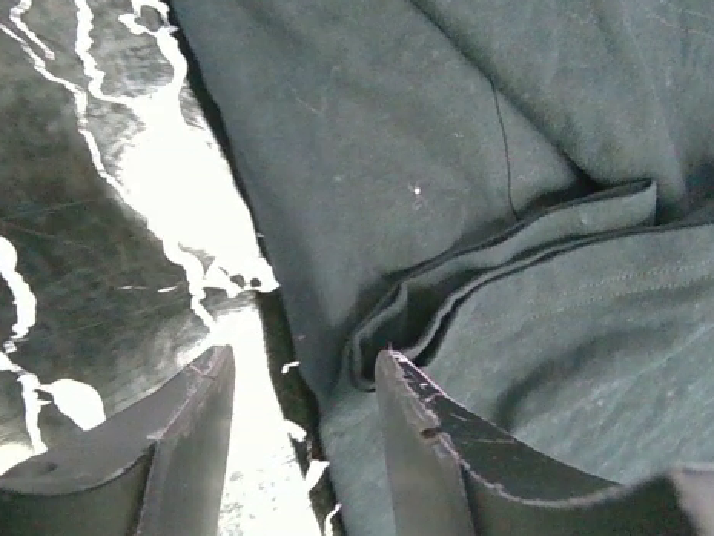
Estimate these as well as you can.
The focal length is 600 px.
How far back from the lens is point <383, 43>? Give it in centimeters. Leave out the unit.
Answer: 17.6
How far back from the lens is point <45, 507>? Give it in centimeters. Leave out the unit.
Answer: 4.5
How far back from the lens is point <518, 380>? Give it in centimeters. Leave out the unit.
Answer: 21.4
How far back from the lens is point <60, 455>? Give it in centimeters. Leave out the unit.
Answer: 7.8
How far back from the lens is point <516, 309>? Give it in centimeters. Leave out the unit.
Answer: 20.2
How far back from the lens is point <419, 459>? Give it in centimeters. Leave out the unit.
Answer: 9.9
